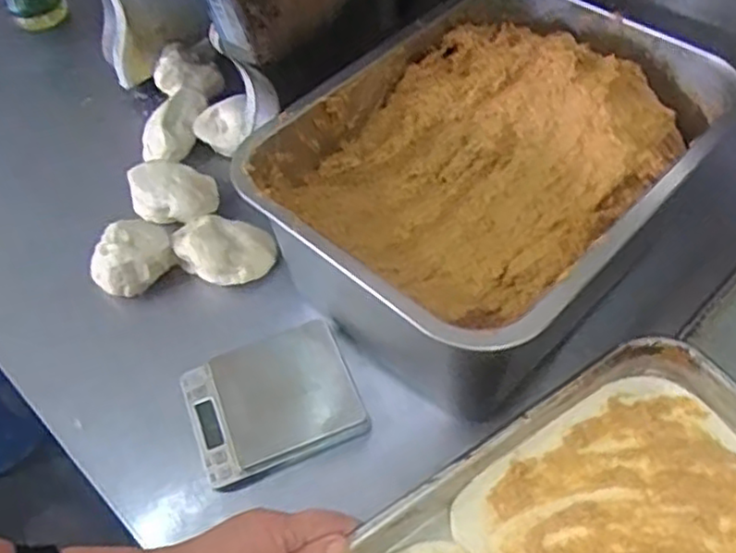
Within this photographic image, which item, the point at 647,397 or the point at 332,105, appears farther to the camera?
the point at 332,105

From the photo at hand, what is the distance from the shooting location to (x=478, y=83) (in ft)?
1.98

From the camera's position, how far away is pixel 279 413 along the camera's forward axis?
0.55 metres

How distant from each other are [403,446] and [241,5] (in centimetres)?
34.9

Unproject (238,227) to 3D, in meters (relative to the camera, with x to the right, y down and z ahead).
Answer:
(-0.118, -0.044, 0.648)

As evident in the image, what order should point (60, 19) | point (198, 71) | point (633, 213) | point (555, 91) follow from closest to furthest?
point (633, 213) → point (555, 91) → point (198, 71) → point (60, 19)

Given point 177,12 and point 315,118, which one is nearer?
point 315,118

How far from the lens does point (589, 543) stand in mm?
419

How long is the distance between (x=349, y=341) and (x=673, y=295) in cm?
32.1

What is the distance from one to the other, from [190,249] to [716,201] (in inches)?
19.36

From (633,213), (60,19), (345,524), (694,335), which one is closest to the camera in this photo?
(345,524)

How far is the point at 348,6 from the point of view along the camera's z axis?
2.036ft

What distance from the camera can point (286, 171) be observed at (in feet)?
1.84

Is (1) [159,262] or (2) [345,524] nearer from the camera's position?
(2) [345,524]

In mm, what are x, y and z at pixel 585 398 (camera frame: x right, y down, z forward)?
(145, 81, 472)

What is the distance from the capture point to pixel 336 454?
1.805ft

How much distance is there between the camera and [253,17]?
525 mm

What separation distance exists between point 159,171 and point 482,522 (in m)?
0.43

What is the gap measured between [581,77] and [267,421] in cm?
36.9

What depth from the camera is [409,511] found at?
42.5 cm

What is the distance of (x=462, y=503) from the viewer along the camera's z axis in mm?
444

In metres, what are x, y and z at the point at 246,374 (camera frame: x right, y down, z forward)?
(-0.096, 0.078, 0.561)

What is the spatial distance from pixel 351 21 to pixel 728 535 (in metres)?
0.50
